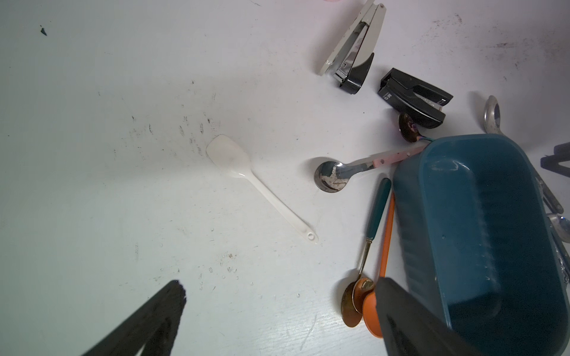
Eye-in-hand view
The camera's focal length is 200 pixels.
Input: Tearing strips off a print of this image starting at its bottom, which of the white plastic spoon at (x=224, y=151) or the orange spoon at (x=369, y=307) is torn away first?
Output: The orange spoon.
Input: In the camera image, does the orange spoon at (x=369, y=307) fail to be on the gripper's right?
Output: No.
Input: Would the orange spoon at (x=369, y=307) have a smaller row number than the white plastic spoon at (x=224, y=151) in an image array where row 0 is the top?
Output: No.
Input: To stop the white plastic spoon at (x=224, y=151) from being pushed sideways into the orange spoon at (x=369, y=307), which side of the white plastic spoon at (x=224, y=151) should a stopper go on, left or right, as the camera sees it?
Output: Right.
